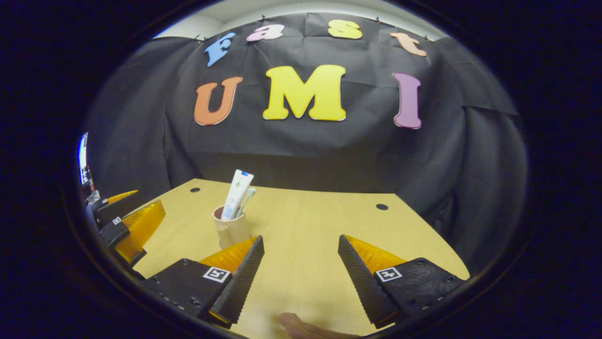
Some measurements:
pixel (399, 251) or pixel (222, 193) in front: pixel (399, 251)
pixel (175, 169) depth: 72.9 cm
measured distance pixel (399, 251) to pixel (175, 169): 121.6 cm
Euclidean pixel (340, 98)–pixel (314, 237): 58.1 cm
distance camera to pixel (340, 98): 53.2 cm
